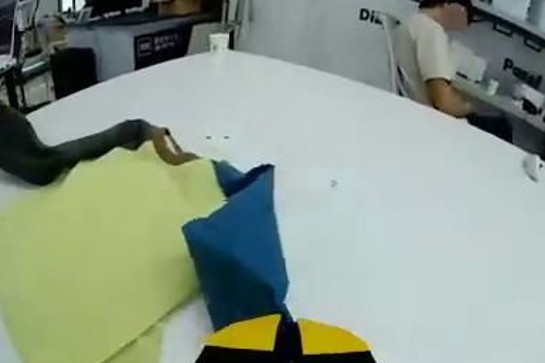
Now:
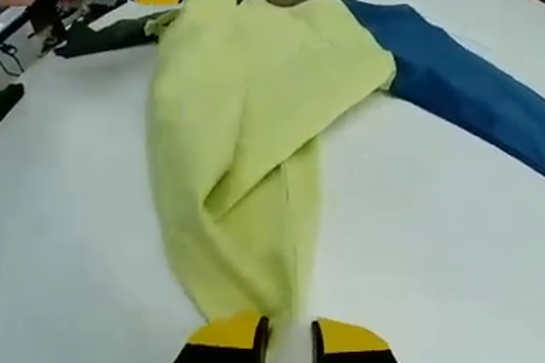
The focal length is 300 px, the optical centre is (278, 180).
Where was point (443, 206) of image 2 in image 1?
hidden
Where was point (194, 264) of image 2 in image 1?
out of view
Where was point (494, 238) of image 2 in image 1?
out of view
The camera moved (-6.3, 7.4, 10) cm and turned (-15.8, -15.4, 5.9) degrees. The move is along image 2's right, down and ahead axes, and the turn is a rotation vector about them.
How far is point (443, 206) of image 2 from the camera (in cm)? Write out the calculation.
Match in image 1: hidden, so can't triangulate
Depth by eye ≈ 15.2 cm
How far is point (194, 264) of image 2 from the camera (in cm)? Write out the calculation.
Match in image 1: out of view, so can't triangulate
Depth by eye ≈ 14.0 cm
